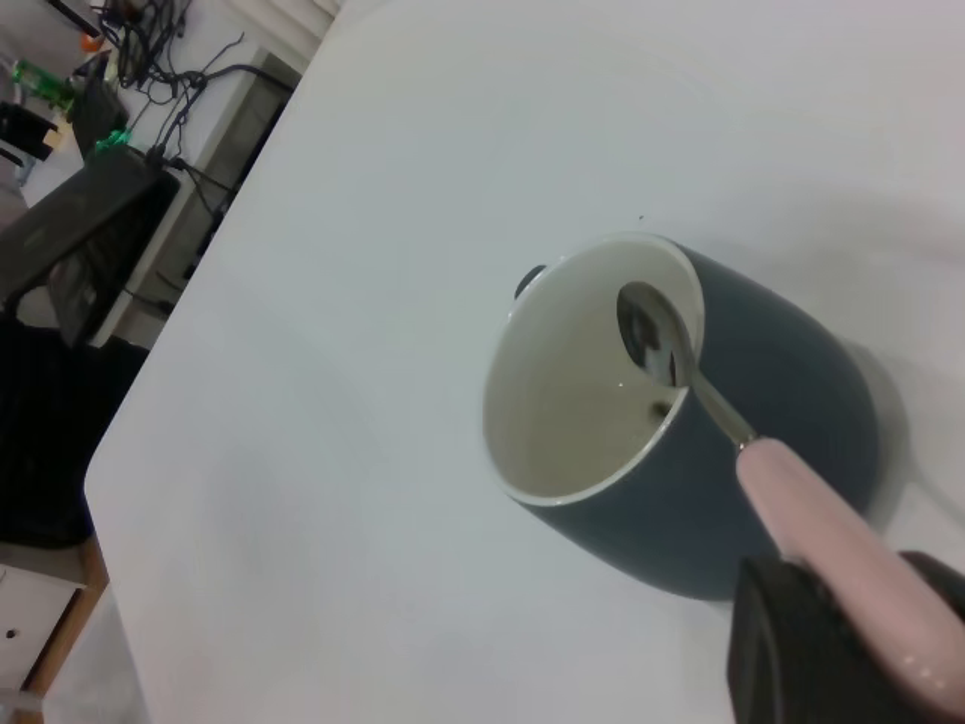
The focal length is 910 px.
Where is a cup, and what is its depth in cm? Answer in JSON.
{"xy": [591, 444], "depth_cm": 26.2}
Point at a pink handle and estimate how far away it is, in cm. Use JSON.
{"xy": [906, 625], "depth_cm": 11.4}
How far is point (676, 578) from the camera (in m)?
0.25
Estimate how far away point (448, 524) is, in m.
0.40
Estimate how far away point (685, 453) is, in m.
0.21
